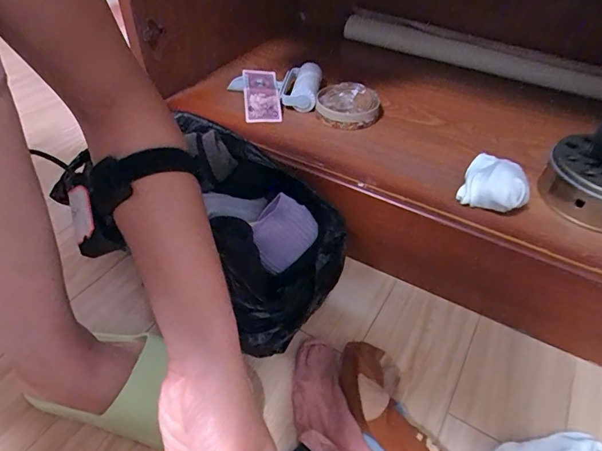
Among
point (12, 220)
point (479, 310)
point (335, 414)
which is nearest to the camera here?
point (12, 220)

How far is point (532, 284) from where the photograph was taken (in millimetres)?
503

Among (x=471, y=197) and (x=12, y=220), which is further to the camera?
(x=471, y=197)

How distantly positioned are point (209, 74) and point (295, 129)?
20.5 centimetres

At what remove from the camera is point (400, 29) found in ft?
2.87

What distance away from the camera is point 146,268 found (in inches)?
12.12

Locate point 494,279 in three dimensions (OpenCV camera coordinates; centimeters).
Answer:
(24.8, 6.9, 52.7)

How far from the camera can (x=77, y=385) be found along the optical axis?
40.3cm

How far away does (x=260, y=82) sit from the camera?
0.69 metres

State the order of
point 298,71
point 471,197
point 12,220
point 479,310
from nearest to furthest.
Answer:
point 12,220
point 471,197
point 479,310
point 298,71

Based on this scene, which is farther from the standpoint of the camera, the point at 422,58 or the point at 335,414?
the point at 422,58

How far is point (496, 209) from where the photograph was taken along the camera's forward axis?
518 millimetres

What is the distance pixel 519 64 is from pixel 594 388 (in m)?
0.59

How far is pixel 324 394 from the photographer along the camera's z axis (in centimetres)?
47.3

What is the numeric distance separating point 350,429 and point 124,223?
318 millimetres

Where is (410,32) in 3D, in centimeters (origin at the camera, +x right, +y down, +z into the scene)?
(22.3, -39.3, 83.8)

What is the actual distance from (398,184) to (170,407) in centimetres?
39.9

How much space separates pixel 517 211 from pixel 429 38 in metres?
0.44

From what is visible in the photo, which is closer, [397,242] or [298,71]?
[397,242]

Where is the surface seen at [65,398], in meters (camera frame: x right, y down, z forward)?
(-0.243, 0.178, 0.425)

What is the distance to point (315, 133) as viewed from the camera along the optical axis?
0.64m

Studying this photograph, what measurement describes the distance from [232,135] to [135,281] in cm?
24.1

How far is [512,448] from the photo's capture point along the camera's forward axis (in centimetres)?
42.8
